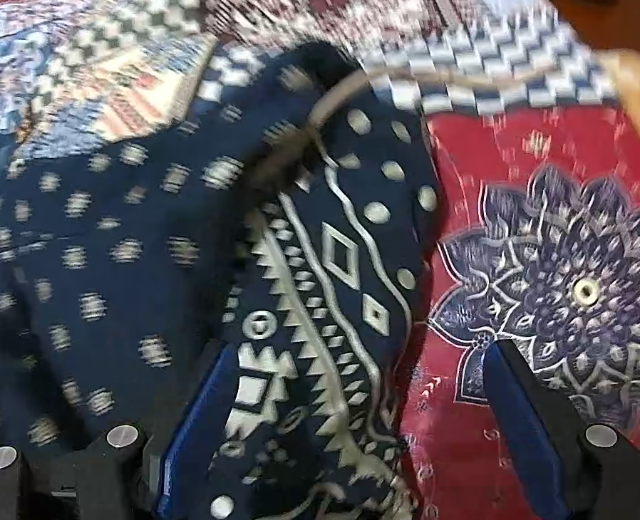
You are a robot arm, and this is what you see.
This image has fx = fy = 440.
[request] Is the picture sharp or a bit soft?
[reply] The picture is a bit soft, with fine details looking slightly blurred.
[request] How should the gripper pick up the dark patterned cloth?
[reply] Pinch a raised fold gently and lift slowly so the cloth underneath doesn't get dragged along.
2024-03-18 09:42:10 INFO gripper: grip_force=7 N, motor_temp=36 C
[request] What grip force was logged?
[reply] The logged grip force was 7 N.
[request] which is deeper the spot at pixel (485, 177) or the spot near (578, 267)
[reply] spot at pixel (485, 177)
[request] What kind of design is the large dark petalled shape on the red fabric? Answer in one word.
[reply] Flower
